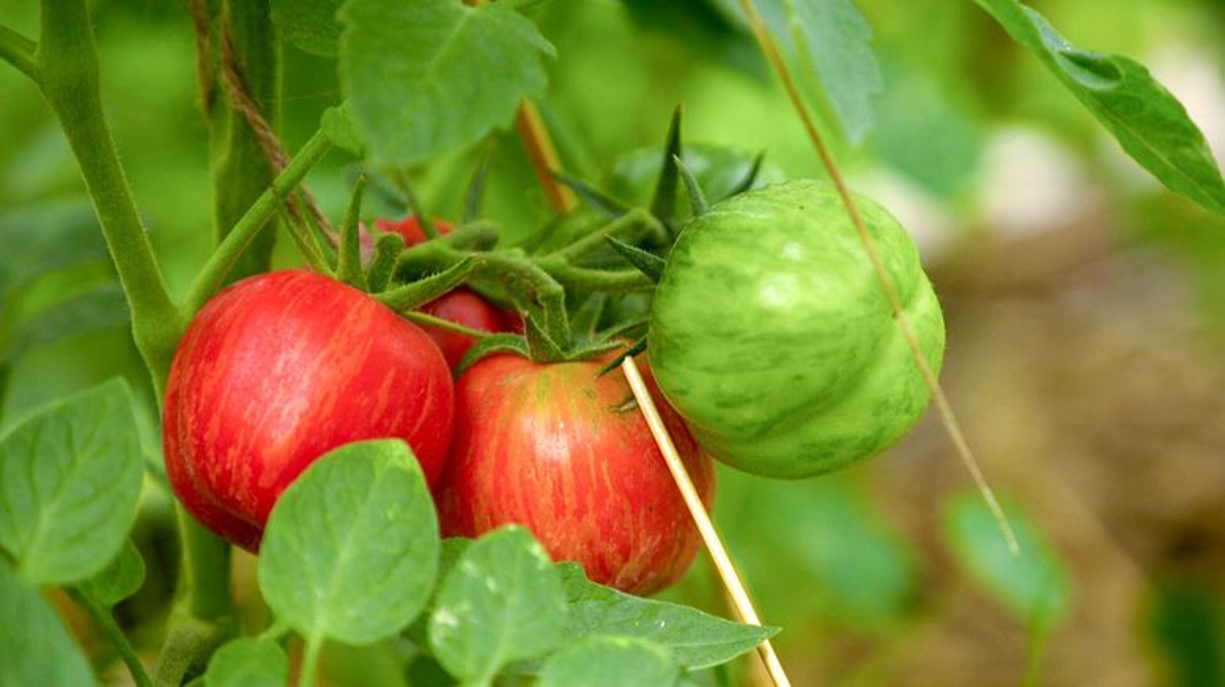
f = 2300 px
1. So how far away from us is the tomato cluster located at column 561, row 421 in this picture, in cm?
49.2
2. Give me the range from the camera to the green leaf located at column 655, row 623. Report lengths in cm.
44.1
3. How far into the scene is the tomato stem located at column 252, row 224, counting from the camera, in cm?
48.4
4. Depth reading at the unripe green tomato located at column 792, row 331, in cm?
46.7
